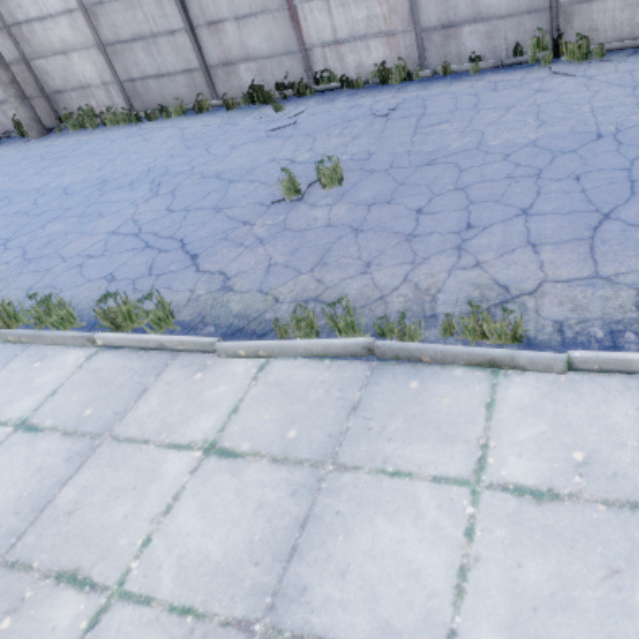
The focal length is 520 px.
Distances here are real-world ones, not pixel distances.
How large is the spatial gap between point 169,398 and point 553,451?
3.12 metres

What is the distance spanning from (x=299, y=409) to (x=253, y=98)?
10.8 m

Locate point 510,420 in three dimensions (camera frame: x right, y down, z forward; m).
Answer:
(1.29, 0.67, 3.38)

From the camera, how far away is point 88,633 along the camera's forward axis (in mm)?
3243

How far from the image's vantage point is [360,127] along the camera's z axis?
9.33 m

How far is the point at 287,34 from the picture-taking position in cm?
1224

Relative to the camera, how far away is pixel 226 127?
11.8 meters

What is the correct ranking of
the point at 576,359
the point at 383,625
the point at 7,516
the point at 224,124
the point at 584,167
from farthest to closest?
the point at 224,124 → the point at 584,167 → the point at 7,516 → the point at 576,359 → the point at 383,625

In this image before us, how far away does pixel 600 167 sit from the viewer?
5692 mm

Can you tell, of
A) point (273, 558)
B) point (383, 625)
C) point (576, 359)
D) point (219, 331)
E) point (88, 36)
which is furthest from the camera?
point (88, 36)

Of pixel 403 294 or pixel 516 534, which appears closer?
pixel 516 534

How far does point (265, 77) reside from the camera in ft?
43.1

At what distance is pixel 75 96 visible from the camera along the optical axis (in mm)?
15975

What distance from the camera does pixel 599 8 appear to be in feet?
30.1

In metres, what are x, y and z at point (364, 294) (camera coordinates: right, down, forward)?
(0.46, -0.26, 5.05)

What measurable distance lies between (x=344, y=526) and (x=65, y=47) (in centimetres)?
1627

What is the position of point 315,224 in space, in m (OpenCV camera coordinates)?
(-0.01, -1.22, 6.59)

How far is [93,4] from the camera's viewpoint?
1377 centimetres

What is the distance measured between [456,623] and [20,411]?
168 inches

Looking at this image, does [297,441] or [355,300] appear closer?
[297,441]

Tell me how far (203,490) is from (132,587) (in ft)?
2.15

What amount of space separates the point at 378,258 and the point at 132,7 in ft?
39.1
